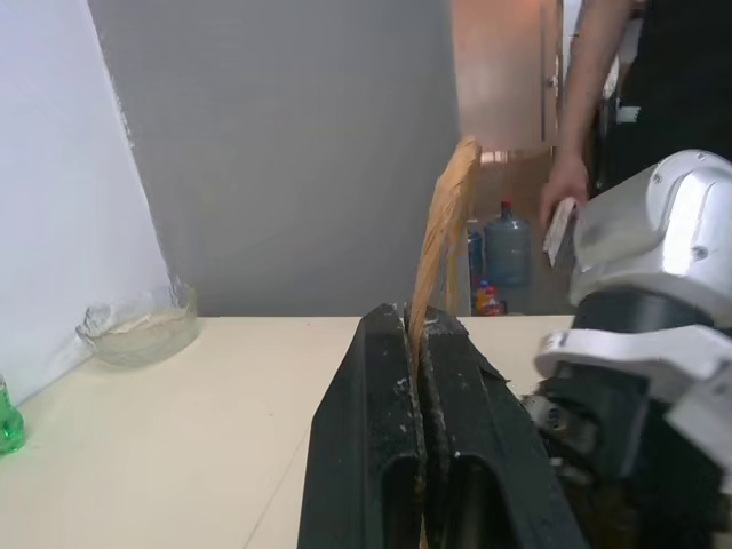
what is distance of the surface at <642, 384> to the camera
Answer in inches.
About 5.7 inches.
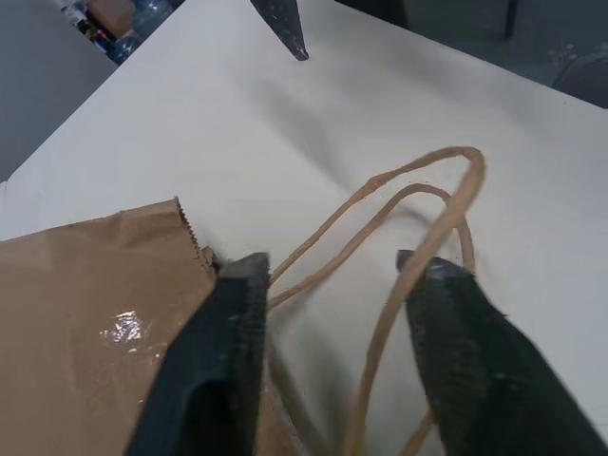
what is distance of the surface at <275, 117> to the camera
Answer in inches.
About 9.5 inches.
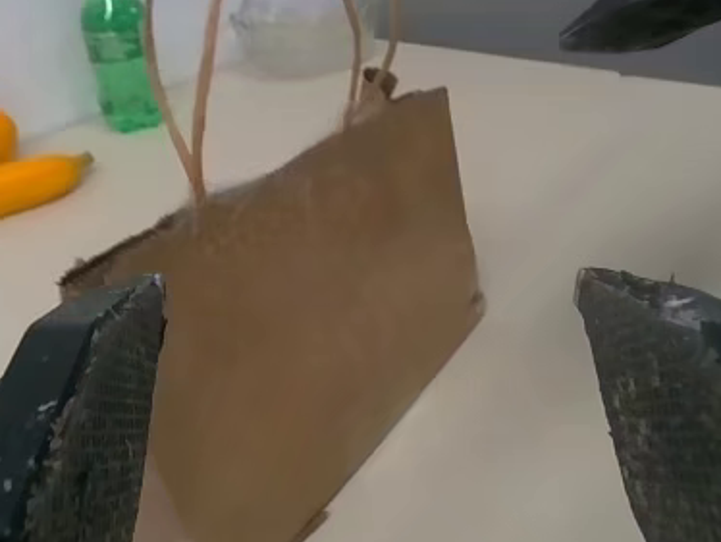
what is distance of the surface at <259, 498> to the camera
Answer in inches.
About 10.7 inches.
